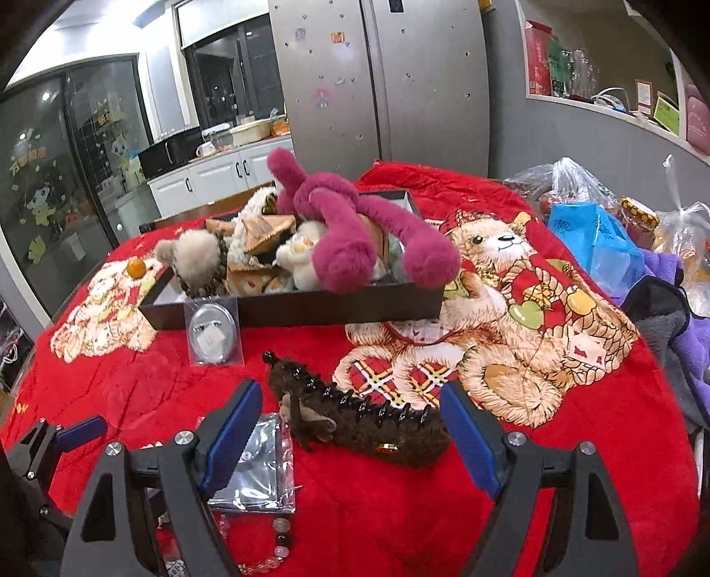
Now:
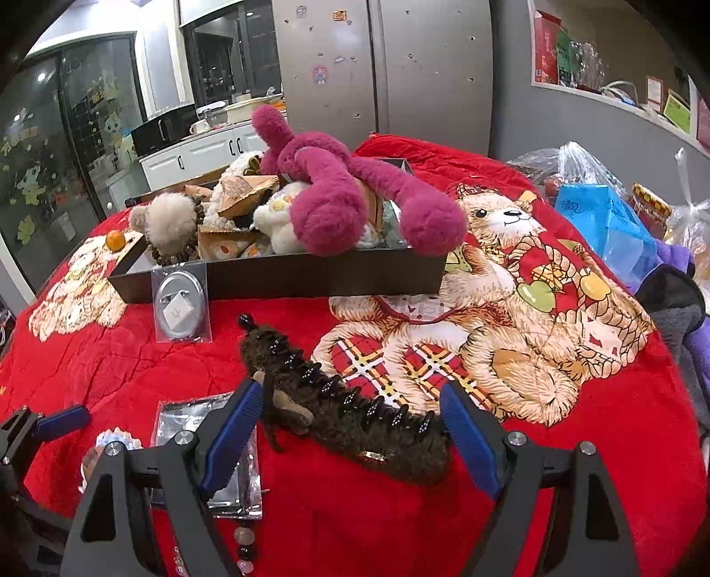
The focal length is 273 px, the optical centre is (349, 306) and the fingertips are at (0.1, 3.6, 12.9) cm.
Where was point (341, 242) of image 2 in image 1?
[356, 282]
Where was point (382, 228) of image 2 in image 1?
[389, 260]
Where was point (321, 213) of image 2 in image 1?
[339, 260]
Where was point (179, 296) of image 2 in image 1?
[212, 326]
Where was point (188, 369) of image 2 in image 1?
[224, 389]
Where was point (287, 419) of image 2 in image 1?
[315, 429]
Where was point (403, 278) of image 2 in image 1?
[408, 307]
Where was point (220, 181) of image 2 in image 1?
[239, 218]
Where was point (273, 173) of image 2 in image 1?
[289, 213]
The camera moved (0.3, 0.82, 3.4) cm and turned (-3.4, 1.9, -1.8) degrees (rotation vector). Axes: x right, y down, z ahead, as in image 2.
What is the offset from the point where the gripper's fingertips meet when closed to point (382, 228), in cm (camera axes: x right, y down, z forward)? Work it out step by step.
Match in image 1: (389, 260)
Lens distortion: small
Without the rotation = (389, 260) rotated by (3.4, -1.9, 1.8) degrees = (382, 245)
Disparity in y = 245 - 228 = 17 px
Pixels from centre = 245 - 306 = -61 px
Depth = (focal length * move down - pixels from centre * move ahead) / disparity = (273 * 0.82 - (-61) * 3.4) / 17 = (223.86 - (-207.4)) / 17 = 431.26 / 17 = 25.4 cm
Right of the camera ≈ 3.2 cm
Down from the camera ≈ -7.5 cm
From the fingertips = (right, down, depth) - fingertips = (3.2, -7.5, 25.4) - (0.1, 3.6, 12.9) = (3.1, -11.1, 12.5) cm
If I closed now, would that point be between the fingertips? no
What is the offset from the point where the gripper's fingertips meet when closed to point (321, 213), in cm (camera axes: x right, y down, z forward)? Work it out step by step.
Match in image 1: (339, 260)
Lens distortion: too large to triangulate
Estimated depth ≈ 13.2 cm
Right of the camera ≈ -1.5 cm
Down from the camera ≈ -4.7 cm
From the fingertips = (right, down, depth) - fingertips = (-1.5, -4.7, 13.2) - (0.1, 3.6, 12.9) = (-1.6, -8.3, 0.3) cm
If I closed now, would that point be between the fingertips? no
